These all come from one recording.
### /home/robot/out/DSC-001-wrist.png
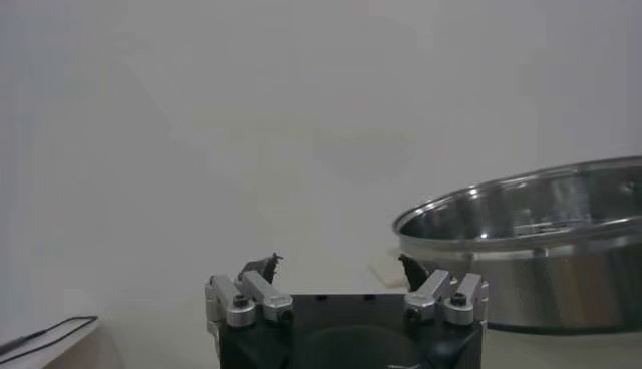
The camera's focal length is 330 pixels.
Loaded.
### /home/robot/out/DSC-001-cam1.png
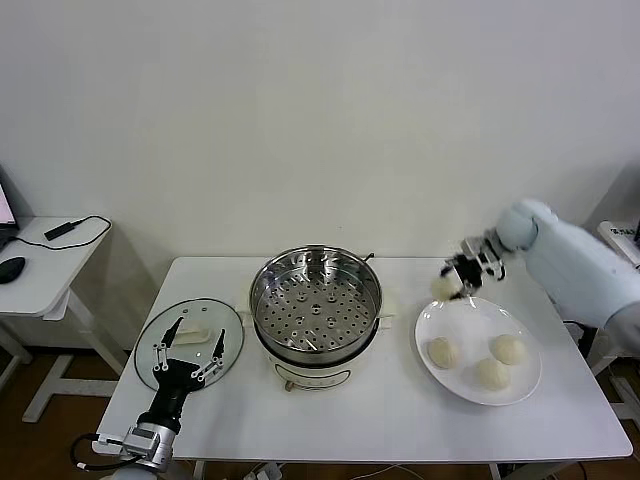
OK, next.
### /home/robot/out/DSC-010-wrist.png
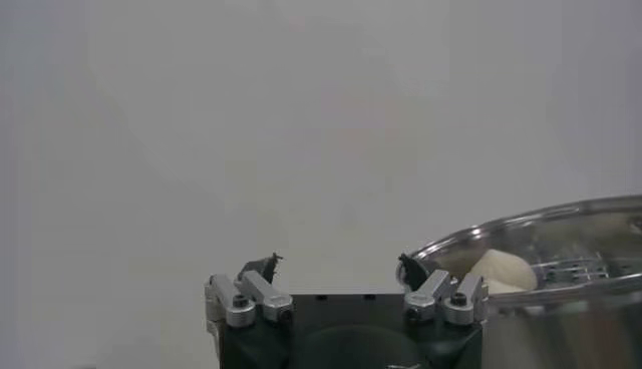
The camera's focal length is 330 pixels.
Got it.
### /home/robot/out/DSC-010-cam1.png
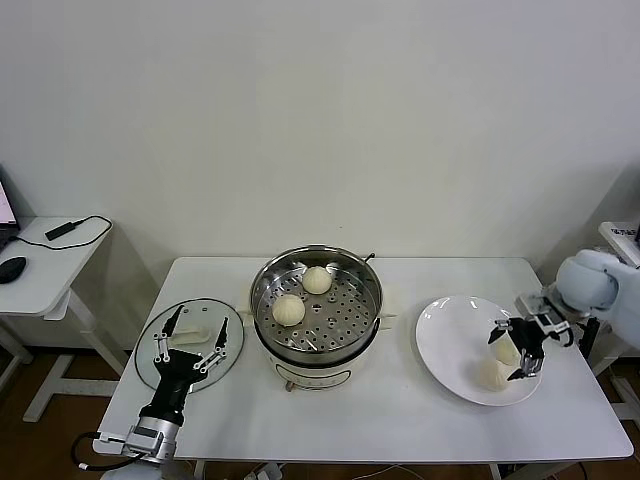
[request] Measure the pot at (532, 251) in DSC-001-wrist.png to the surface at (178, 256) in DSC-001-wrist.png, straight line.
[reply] 57.0 cm
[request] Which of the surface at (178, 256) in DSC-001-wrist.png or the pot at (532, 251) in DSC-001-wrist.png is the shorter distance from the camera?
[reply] the pot at (532, 251) in DSC-001-wrist.png
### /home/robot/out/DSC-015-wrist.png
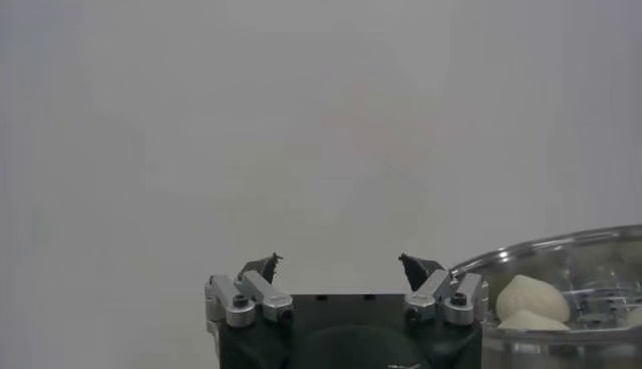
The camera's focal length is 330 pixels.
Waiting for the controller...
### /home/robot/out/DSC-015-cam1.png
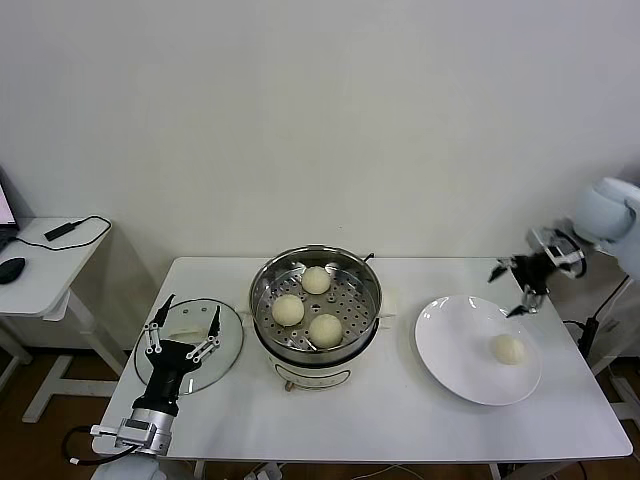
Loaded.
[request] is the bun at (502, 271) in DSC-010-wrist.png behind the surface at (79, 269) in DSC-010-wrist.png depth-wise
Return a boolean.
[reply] false
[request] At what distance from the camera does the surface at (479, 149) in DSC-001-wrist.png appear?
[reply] 63.6 cm
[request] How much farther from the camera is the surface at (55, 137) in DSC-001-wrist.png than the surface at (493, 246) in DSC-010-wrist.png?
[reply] 10.6 cm
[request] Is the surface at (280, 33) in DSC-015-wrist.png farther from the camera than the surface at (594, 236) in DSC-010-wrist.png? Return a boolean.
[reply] true
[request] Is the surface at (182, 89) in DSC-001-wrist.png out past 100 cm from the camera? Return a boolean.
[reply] false
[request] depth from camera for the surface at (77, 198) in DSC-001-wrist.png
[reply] 57.9 cm
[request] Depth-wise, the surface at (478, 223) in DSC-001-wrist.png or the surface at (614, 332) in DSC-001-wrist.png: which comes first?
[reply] the surface at (614, 332) in DSC-001-wrist.png
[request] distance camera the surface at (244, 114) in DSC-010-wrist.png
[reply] 60.0 cm
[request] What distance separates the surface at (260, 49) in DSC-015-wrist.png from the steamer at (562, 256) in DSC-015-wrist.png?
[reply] 57.5 cm
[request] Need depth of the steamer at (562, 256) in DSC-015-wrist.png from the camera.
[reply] 42.2 cm
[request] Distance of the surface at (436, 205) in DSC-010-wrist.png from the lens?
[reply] 62.6 cm
